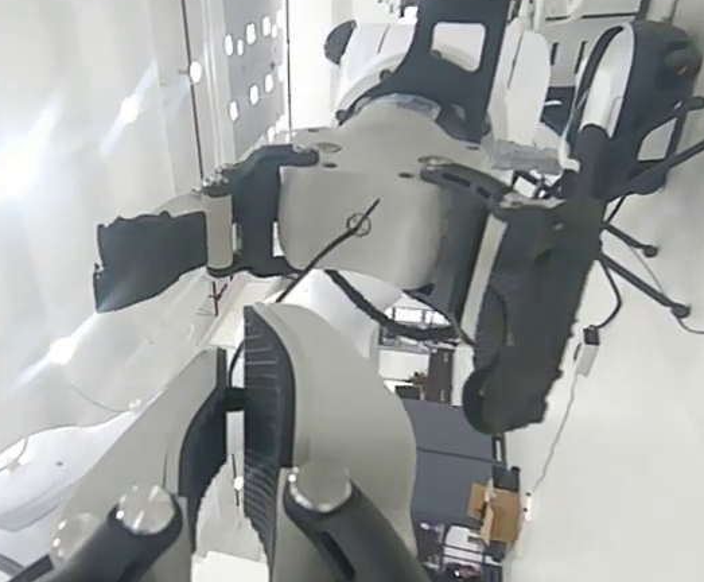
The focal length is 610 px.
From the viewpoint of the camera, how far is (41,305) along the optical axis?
4.279 meters

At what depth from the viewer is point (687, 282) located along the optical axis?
257.6 centimetres

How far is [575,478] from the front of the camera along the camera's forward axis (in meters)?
3.426

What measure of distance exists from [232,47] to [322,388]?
7.106m

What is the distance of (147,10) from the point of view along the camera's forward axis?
5.176 metres

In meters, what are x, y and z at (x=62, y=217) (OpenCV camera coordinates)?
(-2.304, -0.576, 4.441)

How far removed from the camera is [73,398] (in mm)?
4659

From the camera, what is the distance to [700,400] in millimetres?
2288

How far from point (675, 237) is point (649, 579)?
1.341 meters

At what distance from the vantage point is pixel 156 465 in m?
0.090

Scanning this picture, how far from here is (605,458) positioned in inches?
120.16

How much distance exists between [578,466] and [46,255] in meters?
3.843

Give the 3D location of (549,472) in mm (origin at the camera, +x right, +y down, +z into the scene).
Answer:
(1162, 1138, 3913)

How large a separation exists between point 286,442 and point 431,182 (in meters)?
0.135

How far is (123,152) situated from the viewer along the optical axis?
5082mm

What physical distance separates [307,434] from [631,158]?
9.579 feet

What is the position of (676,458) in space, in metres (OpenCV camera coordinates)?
(1.123, 0.622, 2.390)
